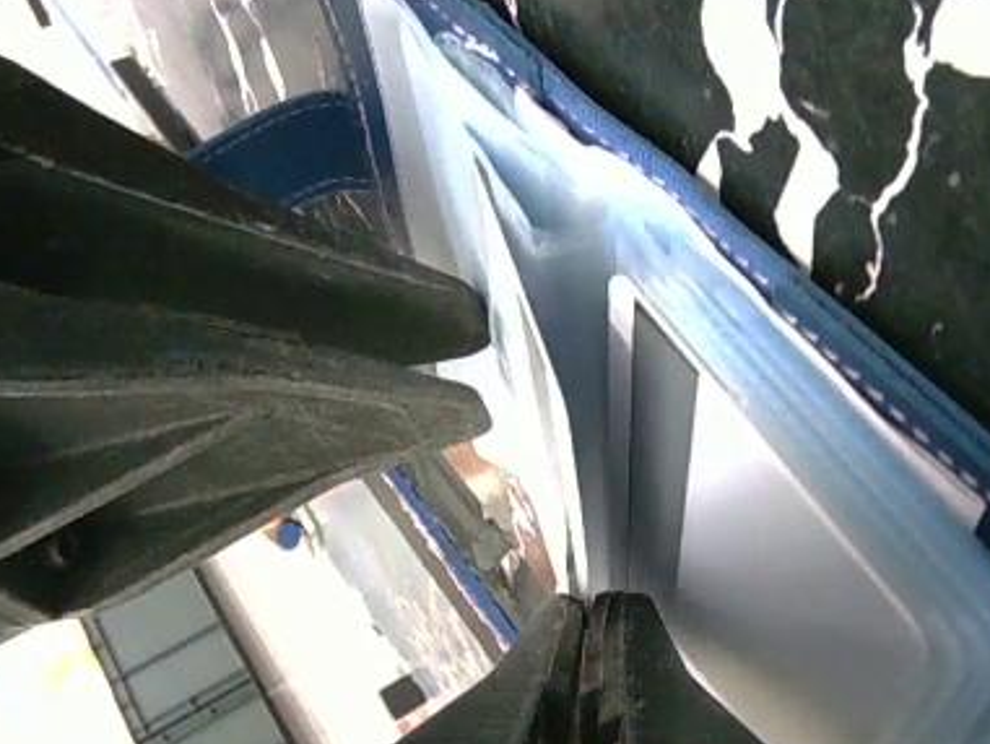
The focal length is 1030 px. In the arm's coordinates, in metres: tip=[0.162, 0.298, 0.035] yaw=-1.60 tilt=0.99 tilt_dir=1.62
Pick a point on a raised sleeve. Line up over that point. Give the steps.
Raised sleeve: pixel (570, 349)
Where the gripper would land: (708, 541)
Gap right in the picture ≈ -0.014 m
Gap up in the picture ≈ 0.038 m
Picture right, in the arm's axes = (cos(yaw), sin(yaw)) = (cos(-1.60), sin(-1.60)) = (-0.029, -1.000)
Picture up, in the arm's axes = (-sin(yaw), cos(yaw)) = (1.000, -0.029)
Move = gap right · picture right + gap up · picture up = -0.014 · (-0.029, -1.000) + 0.038 · (1.000, -0.029) = (0.038, 0.013) m
Goal = tip + move = (0.162, 0.298) + (0.038, 0.013) = (0.200, 0.311) m
Length of the move = √(0.038² + 0.013²) = 0.040 m
Lined up before the move (within 0.02 m)? 0.040 ≥ 0.02, so no
